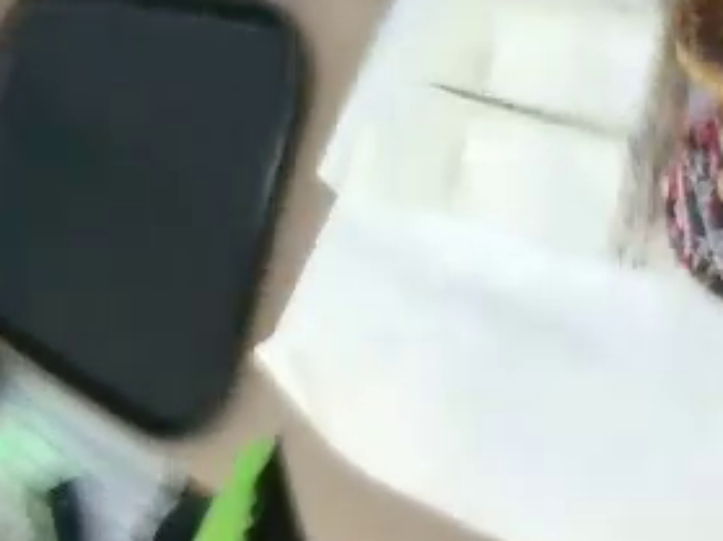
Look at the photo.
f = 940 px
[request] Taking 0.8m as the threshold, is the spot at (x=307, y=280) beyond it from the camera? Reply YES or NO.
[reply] NO
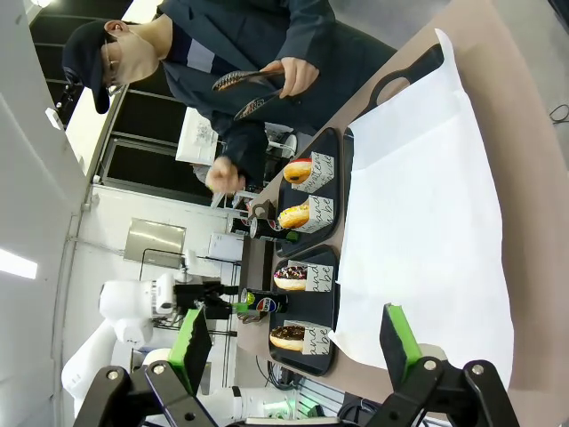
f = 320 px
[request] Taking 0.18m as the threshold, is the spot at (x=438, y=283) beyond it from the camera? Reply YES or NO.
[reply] YES
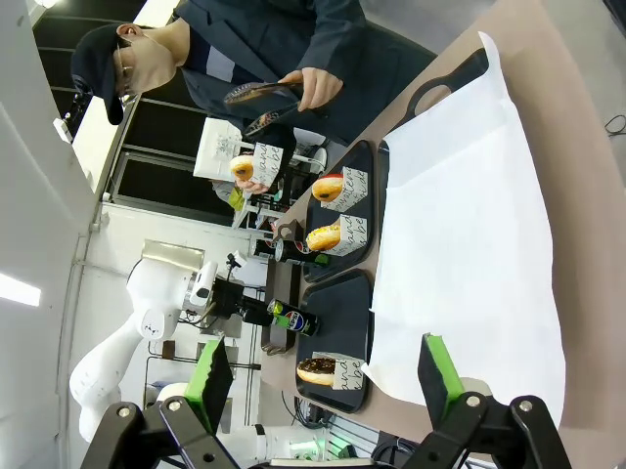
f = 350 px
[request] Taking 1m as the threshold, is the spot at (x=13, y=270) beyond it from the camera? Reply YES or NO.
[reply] YES
